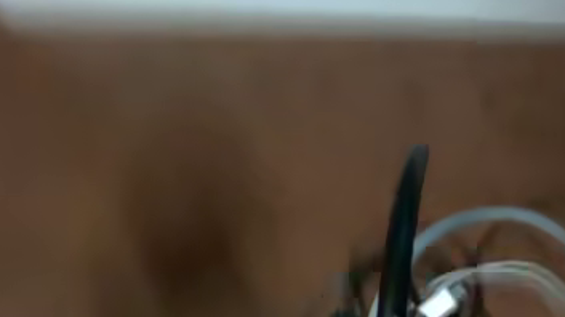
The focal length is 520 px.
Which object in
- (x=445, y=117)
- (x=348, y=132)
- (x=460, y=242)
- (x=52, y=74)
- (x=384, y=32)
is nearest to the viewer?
(x=460, y=242)

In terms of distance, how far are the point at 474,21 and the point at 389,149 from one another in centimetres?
17.7

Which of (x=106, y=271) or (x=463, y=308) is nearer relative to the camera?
(x=463, y=308)

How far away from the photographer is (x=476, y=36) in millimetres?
597

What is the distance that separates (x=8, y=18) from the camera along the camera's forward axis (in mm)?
892

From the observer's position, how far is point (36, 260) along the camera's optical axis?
28.56 inches

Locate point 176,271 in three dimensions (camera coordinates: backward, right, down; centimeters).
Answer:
(-62.9, -11.9, 13.2)

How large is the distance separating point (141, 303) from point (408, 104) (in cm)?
39.0

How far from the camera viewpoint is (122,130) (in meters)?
0.795

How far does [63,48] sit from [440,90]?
26.11 inches

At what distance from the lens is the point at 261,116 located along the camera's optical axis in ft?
2.316

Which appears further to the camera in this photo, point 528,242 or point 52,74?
point 52,74

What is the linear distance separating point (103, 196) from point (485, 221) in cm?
50.1

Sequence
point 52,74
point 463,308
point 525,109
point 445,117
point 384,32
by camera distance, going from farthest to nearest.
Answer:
point 52,74
point 384,32
point 445,117
point 525,109
point 463,308

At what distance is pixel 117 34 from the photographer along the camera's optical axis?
2.895 feet

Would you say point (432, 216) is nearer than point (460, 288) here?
No

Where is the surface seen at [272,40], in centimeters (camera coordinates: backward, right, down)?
(-77.1, -1.0, -17.0)

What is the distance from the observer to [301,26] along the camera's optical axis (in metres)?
0.686

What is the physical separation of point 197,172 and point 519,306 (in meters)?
0.424

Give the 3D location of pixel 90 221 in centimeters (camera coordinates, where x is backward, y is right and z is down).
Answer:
(-72.5, -24.5, 8.3)

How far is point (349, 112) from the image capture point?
0.650 m

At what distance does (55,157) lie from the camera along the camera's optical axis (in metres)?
0.819

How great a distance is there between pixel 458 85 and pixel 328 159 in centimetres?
18.1
